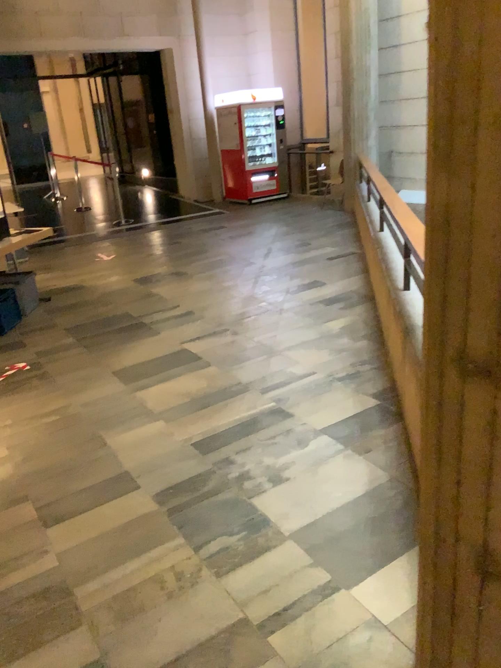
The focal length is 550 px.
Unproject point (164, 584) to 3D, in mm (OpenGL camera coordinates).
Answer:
(-310, -941, -2023)

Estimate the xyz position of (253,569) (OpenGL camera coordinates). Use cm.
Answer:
(1, -90, -206)

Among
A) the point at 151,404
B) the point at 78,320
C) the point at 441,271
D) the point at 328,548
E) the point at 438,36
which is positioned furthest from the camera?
the point at 78,320

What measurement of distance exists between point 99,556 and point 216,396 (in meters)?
1.35

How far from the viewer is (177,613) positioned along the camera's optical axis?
6.23 feet

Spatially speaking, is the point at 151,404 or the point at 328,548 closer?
the point at 328,548

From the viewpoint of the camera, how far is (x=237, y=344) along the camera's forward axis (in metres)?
4.12

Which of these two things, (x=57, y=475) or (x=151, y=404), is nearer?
(x=57, y=475)

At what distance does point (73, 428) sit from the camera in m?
3.18

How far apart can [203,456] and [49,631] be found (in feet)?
3.55

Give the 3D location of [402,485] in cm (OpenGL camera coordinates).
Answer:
(67, -70, -243)

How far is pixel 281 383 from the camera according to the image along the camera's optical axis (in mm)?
3469

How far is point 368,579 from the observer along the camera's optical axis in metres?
1.96

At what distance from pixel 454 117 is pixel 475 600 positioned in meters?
0.95

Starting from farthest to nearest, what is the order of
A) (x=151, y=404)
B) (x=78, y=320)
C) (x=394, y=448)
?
(x=78, y=320) → (x=151, y=404) → (x=394, y=448)

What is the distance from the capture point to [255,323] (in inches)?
177

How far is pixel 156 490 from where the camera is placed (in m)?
2.56

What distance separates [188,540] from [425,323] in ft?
5.06

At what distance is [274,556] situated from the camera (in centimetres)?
211

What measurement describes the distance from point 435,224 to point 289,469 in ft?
6.01

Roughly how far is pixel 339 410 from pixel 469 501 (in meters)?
2.02

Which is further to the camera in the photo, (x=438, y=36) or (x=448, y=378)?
(x=448, y=378)

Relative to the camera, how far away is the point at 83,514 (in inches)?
96.0
